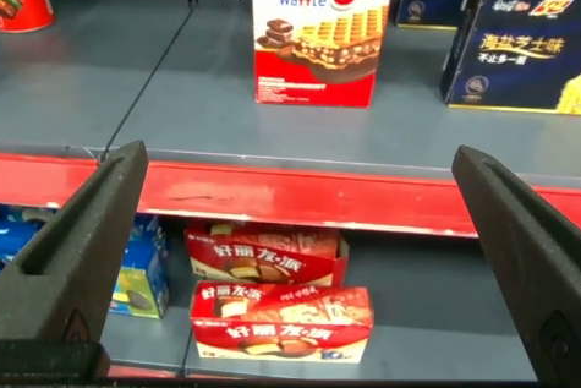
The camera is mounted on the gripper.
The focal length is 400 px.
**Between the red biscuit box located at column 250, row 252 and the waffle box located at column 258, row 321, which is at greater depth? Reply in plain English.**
The red biscuit box is deeper.

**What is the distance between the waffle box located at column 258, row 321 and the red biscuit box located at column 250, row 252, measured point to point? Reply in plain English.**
Best guess: 12.2cm.

